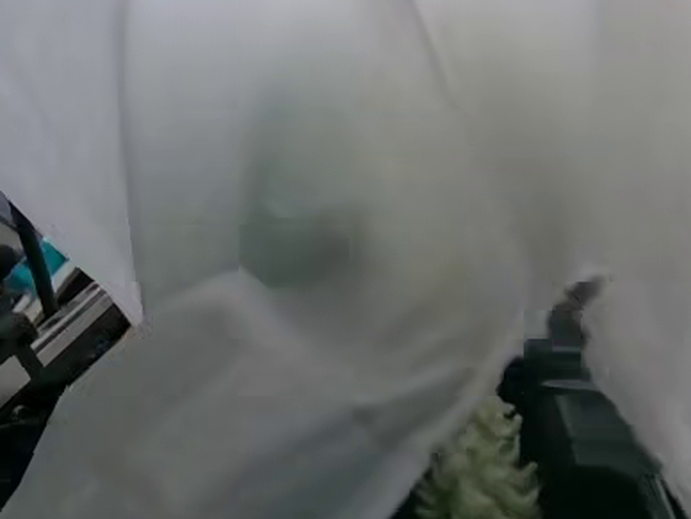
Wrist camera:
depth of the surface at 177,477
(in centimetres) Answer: 6.2 cm.
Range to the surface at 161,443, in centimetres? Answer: 6.3 cm.
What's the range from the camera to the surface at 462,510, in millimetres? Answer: 69 mm.
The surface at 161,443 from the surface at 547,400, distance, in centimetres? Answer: 3.5 cm.
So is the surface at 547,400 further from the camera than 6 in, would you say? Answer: No.
